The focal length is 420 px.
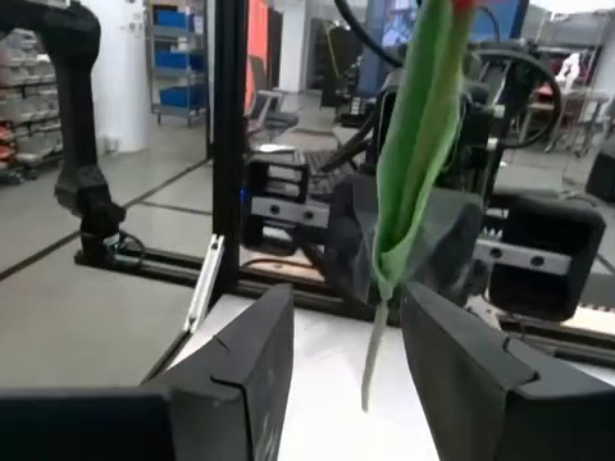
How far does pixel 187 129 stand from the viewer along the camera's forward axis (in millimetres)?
5255

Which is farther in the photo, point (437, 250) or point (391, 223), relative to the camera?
point (437, 250)

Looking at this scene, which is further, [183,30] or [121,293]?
[183,30]

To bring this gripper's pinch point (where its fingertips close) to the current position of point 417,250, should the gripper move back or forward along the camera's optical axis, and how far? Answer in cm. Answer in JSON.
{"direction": "forward", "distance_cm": 7.0}

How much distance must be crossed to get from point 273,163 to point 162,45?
17.712 feet

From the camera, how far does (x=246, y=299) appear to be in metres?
0.685

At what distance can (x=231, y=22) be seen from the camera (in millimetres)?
524

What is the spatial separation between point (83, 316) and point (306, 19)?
12.053ft

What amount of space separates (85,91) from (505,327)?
0.760 meters

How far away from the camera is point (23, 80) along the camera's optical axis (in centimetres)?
323.2

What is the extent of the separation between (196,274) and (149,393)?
688mm

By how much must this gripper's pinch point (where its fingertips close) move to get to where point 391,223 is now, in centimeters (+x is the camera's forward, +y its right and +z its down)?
(1.3, 1.4, -2.1)

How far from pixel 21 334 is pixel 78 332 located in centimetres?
22.3

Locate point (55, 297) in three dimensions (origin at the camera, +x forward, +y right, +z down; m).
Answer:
(1.993, -1.225, 0.328)

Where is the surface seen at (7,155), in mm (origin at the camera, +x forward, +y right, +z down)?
(3248, -2384, -594)

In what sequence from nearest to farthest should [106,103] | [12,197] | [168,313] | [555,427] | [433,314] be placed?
[555,427]
[433,314]
[168,313]
[12,197]
[106,103]

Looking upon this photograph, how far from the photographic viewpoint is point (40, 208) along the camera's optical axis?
295.0 cm

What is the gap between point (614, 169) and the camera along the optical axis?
4133 mm

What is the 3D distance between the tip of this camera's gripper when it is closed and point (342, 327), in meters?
0.551

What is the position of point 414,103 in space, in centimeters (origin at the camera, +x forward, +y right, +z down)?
(10.3, 2.7, -3.2)

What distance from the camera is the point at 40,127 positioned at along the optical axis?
3.541 meters

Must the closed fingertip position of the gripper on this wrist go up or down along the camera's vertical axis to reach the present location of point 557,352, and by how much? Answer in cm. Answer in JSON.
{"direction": "down", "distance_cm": 16.6}

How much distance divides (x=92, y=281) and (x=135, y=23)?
9.017 feet

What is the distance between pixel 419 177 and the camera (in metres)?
0.113

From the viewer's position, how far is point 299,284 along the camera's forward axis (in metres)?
0.706

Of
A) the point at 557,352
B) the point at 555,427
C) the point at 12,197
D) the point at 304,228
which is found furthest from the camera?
the point at 12,197

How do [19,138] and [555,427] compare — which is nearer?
[555,427]
